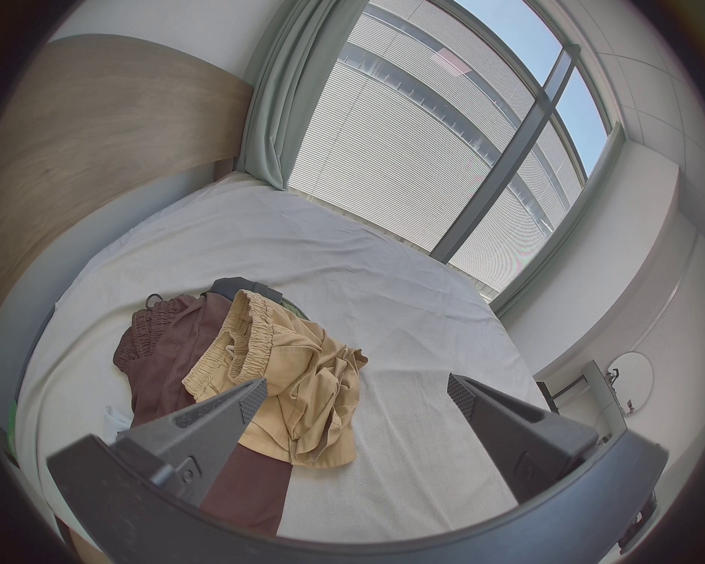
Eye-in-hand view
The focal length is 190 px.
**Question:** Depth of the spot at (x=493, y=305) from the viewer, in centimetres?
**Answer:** Relative to the camera, the spot at (x=493, y=305) sits at a depth of 176.4cm.

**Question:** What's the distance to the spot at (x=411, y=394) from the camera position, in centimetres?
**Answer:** In this image, the depth of the spot at (x=411, y=394) is roughly 42.4cm.

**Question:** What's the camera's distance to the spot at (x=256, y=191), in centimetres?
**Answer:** The spot at (x=256, y=191) lies at roughly 83.1cm from the camera.

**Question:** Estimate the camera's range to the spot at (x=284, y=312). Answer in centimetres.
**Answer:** The z-distance from the camera to the spot at (x=284, y=312) is 32.4cm.

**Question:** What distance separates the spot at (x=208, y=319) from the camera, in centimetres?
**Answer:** The estimated depth of the spot at (x=208, y=319) from the camera is 27.0cm.

